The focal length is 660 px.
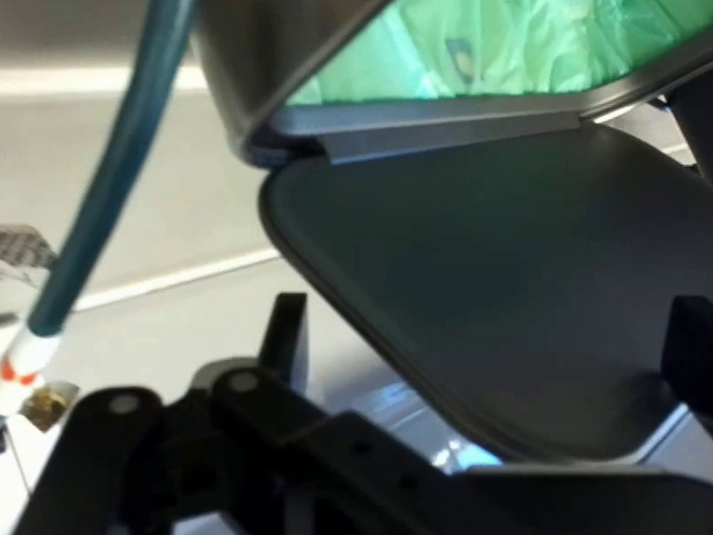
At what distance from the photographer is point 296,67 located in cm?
13.6

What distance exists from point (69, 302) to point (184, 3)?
72 mm

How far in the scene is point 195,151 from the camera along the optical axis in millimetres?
333

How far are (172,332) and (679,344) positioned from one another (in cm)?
22.1

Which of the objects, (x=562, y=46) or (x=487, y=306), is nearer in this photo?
(x=487, y=306)

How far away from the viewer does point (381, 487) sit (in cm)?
8.4

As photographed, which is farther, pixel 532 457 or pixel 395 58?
pixel 395 58

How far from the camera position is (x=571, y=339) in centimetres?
16.3

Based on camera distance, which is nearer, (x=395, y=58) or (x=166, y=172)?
(x=395, y=58)

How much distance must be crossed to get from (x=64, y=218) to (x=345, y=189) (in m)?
0.14

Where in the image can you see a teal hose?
(131, 135)

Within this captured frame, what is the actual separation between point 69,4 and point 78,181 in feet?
0.23

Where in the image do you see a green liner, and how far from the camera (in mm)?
(545, 16), 293 mm

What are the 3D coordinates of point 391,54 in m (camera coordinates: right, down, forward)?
(0.012, -0.069, 0.215)

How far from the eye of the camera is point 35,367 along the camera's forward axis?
164 millimetres

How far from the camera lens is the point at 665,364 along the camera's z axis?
0.16 m

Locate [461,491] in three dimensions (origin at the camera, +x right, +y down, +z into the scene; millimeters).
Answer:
(13, 27, 82)

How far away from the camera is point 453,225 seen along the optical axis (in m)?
0.19

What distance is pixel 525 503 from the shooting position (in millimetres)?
89

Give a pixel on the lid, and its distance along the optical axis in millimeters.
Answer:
[499,253], 185 millimeters
